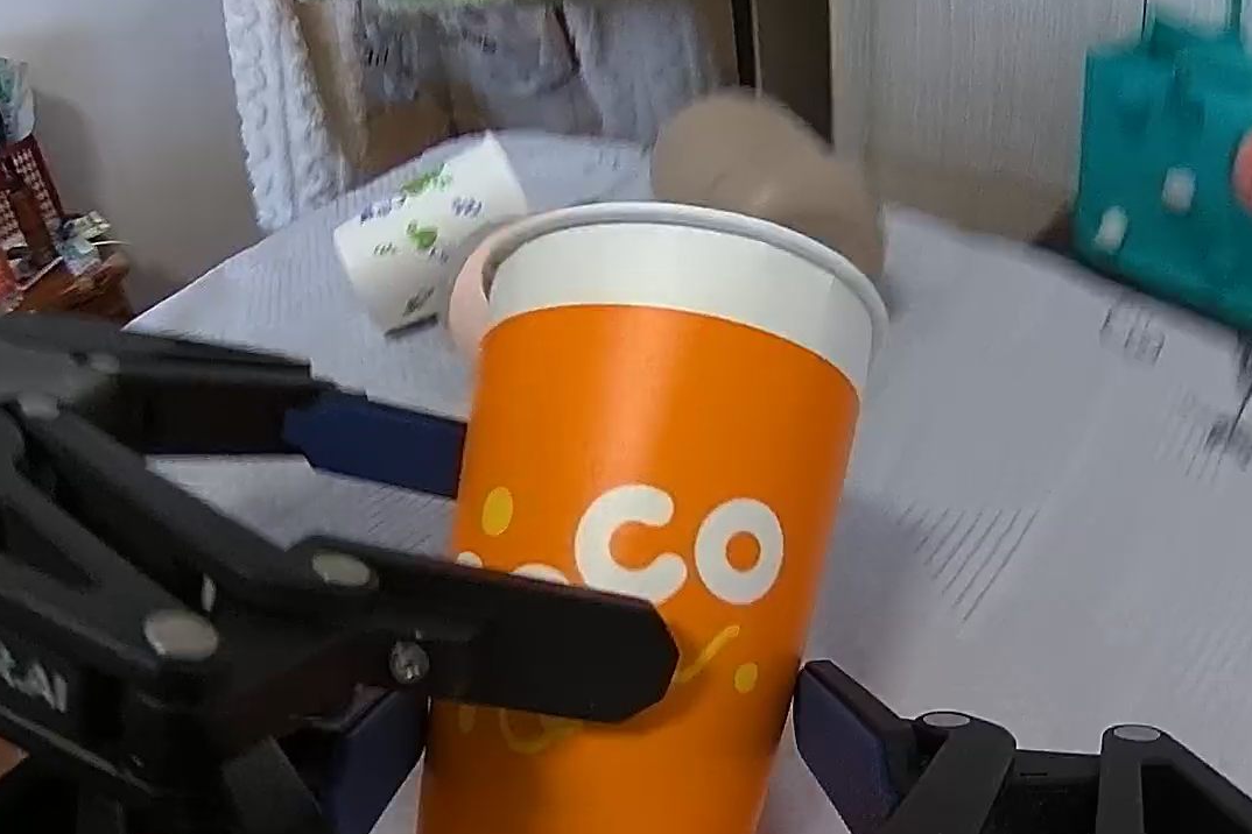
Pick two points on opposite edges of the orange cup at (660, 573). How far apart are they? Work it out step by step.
True span ≈ 5.6 cm
Endpoints: (455, 545), (815, 595)
Span in pixels = sqrt((815 - 455)^2 + (595 - 545)^2) = 363 px
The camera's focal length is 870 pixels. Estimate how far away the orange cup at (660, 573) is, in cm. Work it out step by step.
Depth = focal length * true span / span in pixels = 870 * 5.6 / 363 = 13.4 cm
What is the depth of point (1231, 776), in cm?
17.4
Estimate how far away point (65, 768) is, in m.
0.068
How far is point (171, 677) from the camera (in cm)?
6.6
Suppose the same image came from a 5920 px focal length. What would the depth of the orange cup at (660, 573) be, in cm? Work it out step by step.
Depth = focal length * true span / span in pixels = 5920 * 5.6 / 363 = 91.3 cm
